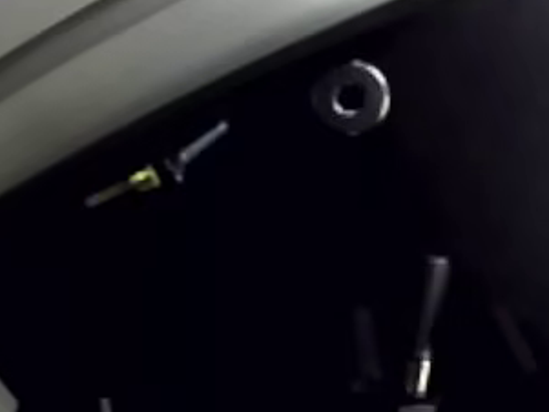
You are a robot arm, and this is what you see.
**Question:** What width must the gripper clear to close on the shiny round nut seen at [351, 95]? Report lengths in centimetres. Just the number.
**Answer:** 1.7

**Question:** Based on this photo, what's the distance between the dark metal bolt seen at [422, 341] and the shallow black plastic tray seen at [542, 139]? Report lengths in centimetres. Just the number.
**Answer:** 6.0

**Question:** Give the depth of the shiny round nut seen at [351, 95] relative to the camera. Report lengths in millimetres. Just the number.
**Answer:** 156

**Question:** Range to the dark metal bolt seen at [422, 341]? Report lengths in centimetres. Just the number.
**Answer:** 18.0

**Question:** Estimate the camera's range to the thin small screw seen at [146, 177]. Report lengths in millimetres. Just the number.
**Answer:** 158

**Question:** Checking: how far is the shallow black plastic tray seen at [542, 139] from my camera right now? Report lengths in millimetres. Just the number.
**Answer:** 163

